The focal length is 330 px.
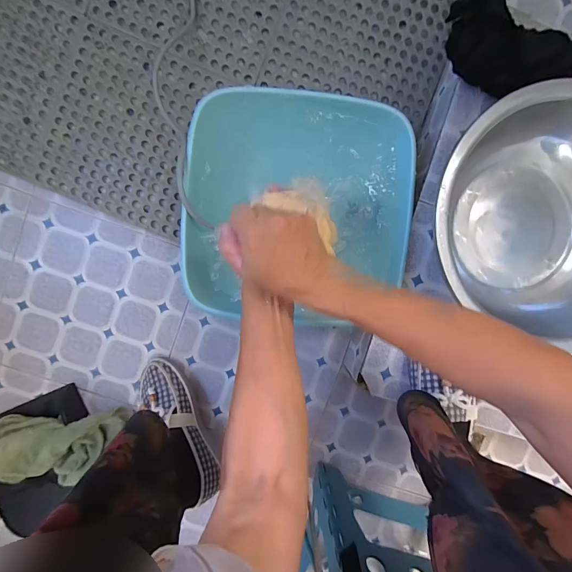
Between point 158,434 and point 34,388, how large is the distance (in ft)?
1.123

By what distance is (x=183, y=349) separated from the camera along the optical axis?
24.01 inches

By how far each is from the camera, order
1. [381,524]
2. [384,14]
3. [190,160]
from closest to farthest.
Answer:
[190,160], [384,14], [381,524]

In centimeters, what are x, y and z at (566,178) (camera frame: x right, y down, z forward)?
(41.1, -15.7, 46.4)

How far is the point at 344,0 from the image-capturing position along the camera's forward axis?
55.2 centimetres

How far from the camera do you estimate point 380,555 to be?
48.2 centimetres

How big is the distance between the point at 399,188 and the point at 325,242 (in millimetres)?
149

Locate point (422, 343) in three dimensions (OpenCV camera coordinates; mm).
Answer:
(123, 52, 293)

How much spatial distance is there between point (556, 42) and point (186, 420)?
0.749 metres

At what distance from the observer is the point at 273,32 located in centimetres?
55.7

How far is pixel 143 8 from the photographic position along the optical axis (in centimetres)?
55.8

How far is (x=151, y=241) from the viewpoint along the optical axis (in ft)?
1.938

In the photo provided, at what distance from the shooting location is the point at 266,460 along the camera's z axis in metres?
0.297

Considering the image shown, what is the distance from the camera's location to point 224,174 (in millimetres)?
495

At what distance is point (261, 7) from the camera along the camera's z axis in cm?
55.4

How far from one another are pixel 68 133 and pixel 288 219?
19.37 inches

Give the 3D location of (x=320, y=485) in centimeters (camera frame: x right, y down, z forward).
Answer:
(6.4, 35.5, 59.4)

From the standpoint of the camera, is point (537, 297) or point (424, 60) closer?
point (537, 297)

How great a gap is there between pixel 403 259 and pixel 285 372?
0.833 ft

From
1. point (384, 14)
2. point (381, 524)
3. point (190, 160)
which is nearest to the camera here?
point (190, 160)

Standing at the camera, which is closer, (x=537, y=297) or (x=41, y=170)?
(x=537, y=297)

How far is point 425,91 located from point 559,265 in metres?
0.364
